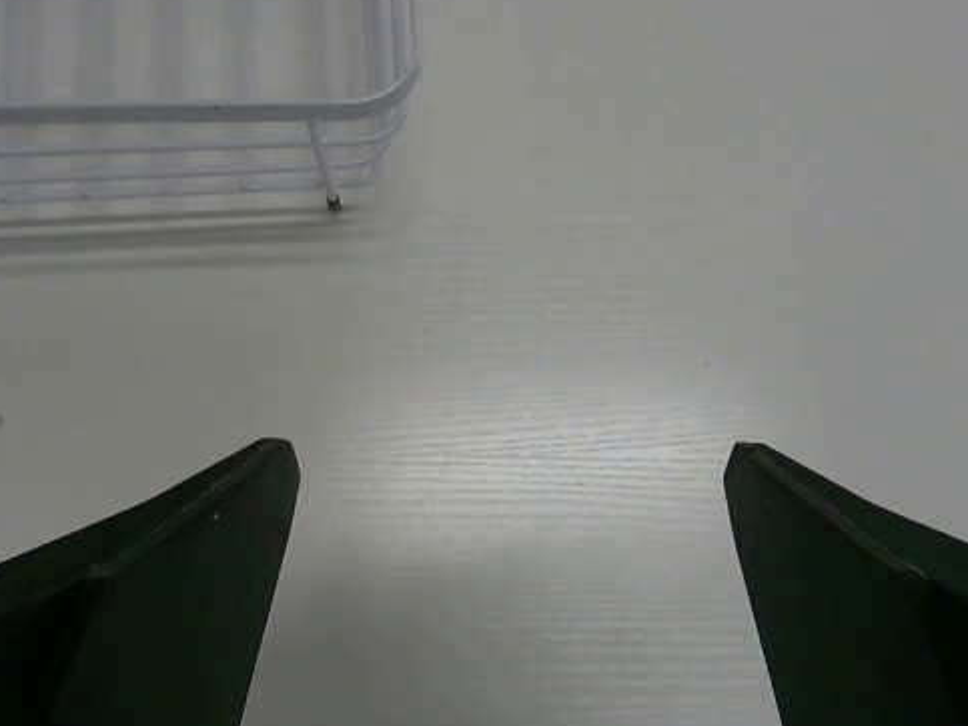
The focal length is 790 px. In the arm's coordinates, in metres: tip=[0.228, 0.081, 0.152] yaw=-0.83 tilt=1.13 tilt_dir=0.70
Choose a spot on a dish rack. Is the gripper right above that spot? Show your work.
Dish rack: at (105, 37)
Spot straight below the gripper: (472, 517)
Offset right in the picture ≈ -0.161 m
Offset up in the picture ≈ 0.202 m
Picture right, in the arm's axes = (cos(yaw), sin(yaw)) = (cos(-0.83), sin(-0.83)) = (0.675, -0.738)
Picture up, in the arm's axes = (-sin(yaw), cos(yaw)) = (0.738, 0.675)
Move = offset right * picture right + offset up * picture up = -0.161 * (0.675, -0.738) + 0.202 * (0.738, 0.675) = (0.040, 0.255) m
Goal = tip + move = (0.228, 0.081) + (0.040, 0.255) = (0.268, 0.336) m
Length of the move = sqrt(0.040^2 + 0.255^2) = 0.258 m
Lined up (within 0.02 m)? 0.258 >= 0.02, so no
